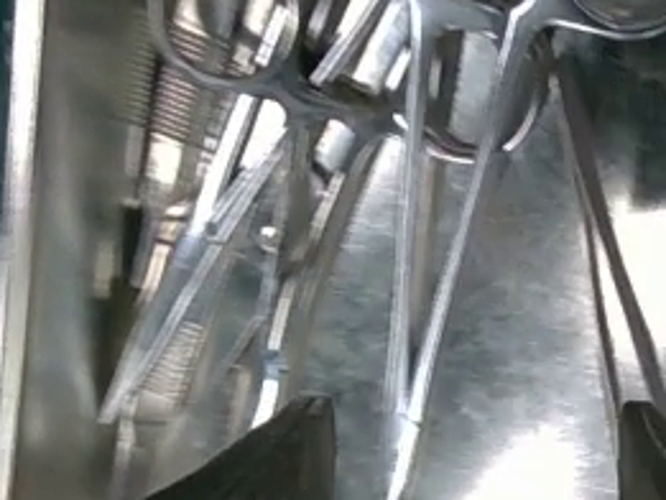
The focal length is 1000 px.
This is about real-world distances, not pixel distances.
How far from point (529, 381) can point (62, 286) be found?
0.295ft

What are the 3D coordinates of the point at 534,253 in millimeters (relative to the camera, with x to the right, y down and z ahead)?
(38, 1, 182)

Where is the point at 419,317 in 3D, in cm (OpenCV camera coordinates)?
(1.7, 1.3, 19.6)

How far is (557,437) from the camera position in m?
0.201

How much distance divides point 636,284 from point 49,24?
10.7 cm

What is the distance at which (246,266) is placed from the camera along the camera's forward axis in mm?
203

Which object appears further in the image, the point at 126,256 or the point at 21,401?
the point at 126,256

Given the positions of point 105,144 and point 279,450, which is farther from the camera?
point 105,144

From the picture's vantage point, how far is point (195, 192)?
198 millimetres

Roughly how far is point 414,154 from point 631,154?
0.125 ft

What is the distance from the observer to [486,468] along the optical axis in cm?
20.9

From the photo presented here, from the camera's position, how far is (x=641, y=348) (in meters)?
0.186

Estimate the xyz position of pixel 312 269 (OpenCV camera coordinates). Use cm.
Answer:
(-0.3, 0.4, 19.8)

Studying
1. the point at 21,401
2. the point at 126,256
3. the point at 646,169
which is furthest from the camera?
the point at 126,256

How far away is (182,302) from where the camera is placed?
0.211 m

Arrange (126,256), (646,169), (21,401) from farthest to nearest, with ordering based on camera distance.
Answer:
1. (126,256)
2. (21,401)
3. (646,169)

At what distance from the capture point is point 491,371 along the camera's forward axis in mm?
197

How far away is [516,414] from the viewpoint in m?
0.201

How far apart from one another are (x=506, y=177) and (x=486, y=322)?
3.1 cm

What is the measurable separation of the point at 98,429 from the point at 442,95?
0.113 metres

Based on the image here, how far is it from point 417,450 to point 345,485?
0.80 inches

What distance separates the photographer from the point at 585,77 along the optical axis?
0.165 meters

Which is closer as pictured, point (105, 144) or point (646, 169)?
point (646, 169)
